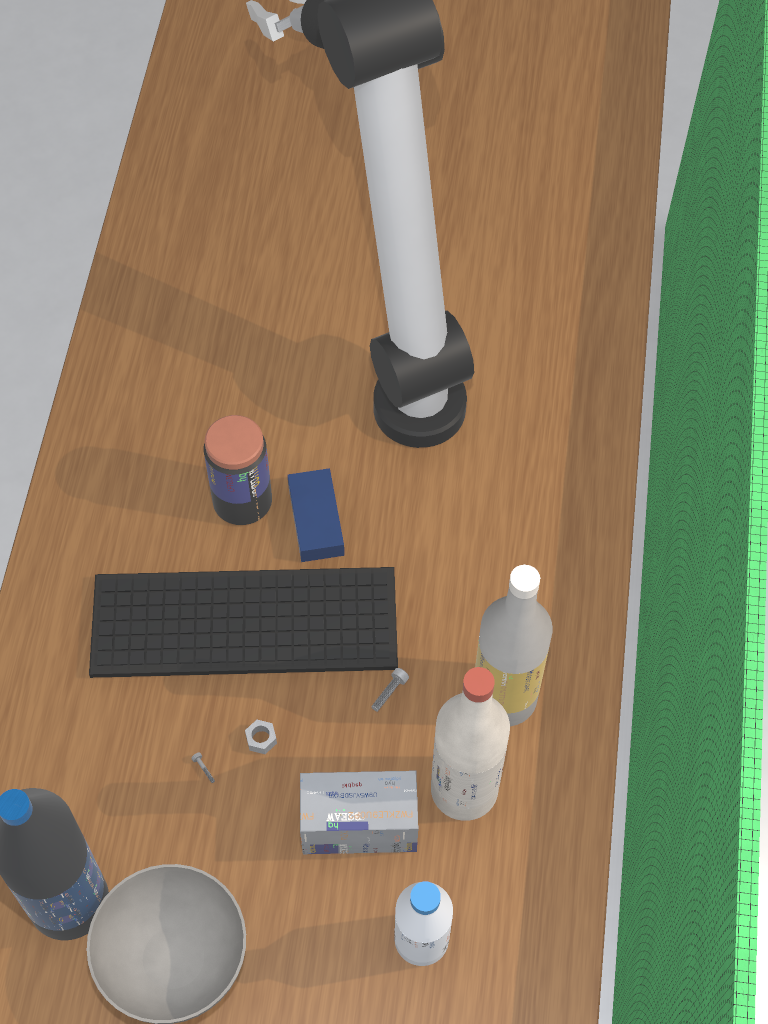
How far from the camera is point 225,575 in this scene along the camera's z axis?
77.05 inches

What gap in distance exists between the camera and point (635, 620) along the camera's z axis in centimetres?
283.7

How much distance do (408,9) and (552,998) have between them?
3.377 feet

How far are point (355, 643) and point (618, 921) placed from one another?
922mm

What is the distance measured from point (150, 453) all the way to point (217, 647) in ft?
0.955

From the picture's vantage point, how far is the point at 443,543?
1.995 metres

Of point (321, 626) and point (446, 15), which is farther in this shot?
point (446, 15)

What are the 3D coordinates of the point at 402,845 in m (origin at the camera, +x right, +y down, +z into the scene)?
(0.020, 0.363, 1.785)

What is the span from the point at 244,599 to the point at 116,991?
0.476 m

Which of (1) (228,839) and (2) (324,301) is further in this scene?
(2) (324,301)

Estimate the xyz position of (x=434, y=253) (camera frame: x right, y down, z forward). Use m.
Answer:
(0.057, -0.293, 1.854)

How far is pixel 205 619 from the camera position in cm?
192.9

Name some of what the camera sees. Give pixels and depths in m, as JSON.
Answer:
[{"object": "keyboard", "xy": [244, 622], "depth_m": 1.927}, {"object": "bowl", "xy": [166, 944], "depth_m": 1.752}]

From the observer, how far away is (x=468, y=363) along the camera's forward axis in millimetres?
1966

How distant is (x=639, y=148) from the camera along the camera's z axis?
7.562 feet

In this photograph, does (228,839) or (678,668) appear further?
(678,668)

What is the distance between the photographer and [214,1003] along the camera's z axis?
5.438 ft

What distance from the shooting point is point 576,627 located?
6.368 feet
